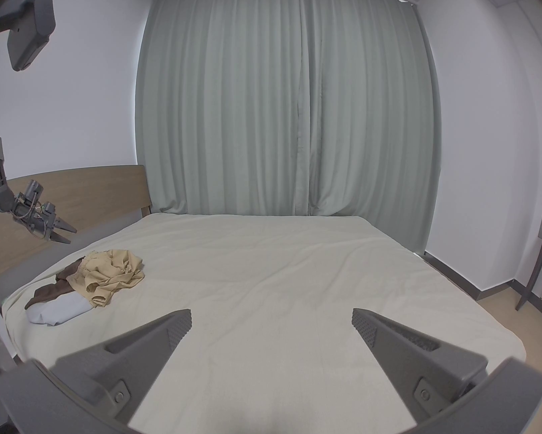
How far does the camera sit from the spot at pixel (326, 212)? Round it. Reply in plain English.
The spot at pixel (326, 212) appears at a camera distance of 142 cm.
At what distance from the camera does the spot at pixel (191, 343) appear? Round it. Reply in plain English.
Looking through the camera, the spot at pixel (191, 343) is about 33 cm away.
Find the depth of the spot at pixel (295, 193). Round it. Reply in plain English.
Relative to the camera, the spot at pixel (295, 193) sits at a depth of 142 cm.
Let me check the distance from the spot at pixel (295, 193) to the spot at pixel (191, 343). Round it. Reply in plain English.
The straight-line distance between the spot at pixel (295, 193) and the spot at pixel (191, 343) is 126 cm.
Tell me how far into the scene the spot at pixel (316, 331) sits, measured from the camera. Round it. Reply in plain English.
The z-distance from the camera to the spot at pixel (316, 331) is 37 cm.
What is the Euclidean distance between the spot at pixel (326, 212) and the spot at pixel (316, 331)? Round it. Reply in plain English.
The distance separating the spot at pixel (326, 212) and the spot at pixel (316, 331) is roughly 116 cm.
